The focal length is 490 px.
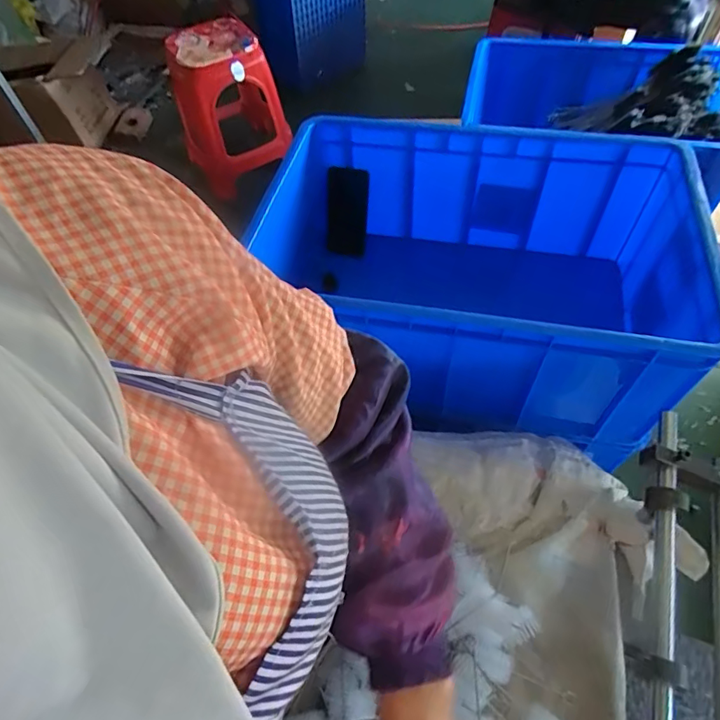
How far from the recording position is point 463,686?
0.431 m

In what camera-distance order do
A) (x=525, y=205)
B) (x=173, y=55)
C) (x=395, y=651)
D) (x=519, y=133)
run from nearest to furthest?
(x=395, y=651) < (x=519, y=133) < (x=525, y=205) < (x=173, y=55)

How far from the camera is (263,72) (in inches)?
68.93

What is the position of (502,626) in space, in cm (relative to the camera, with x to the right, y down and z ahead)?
(12.2, 22.8, 42.0)

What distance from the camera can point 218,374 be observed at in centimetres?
22.5

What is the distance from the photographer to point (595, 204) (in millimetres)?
860

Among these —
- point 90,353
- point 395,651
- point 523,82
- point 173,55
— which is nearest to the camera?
point 90,353

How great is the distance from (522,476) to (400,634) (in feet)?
0.968

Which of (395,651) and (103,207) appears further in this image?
(395,651)

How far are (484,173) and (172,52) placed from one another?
4.608ft

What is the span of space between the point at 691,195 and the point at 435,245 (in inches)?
17.47

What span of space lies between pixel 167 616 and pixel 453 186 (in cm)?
87.0

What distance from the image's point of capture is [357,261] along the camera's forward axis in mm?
1051

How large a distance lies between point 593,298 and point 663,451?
0.527m

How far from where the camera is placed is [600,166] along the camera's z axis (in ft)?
2.637

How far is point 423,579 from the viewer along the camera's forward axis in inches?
13.23

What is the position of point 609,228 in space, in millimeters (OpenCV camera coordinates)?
(449, -236, 884)

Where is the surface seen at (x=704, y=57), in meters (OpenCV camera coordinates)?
(0.822, -0.722, 1.173)

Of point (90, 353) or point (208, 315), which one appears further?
point (208, 315)

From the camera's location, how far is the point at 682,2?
4.261 feet

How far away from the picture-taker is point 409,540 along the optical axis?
0.350 m

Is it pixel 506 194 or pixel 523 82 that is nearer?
pixel 506 194

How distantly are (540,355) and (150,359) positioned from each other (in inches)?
19.82
